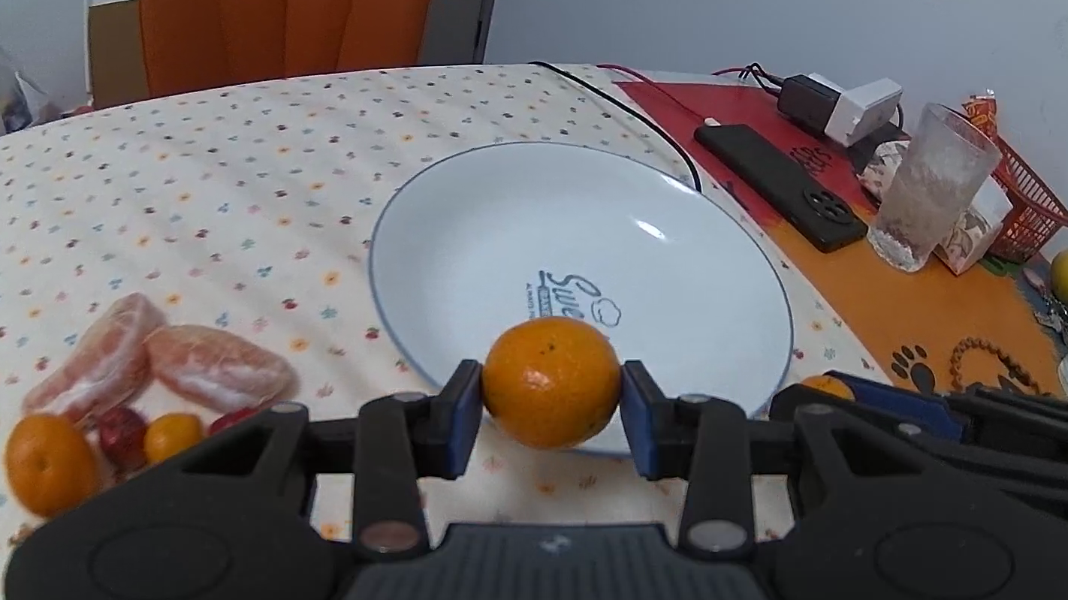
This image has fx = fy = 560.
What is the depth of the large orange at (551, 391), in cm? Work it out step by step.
True size ≈ 3.5 cm
Endpoints: (551, 316), (551, 449)
Apparent size = 449 - 316 = 133 px
Distance from the camera = focal length * true size / apparent size = 560 * 3.5 / 133 = 14.7 cm
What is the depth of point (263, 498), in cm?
6.1
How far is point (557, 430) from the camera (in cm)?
13.4
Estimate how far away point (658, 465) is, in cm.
10.4
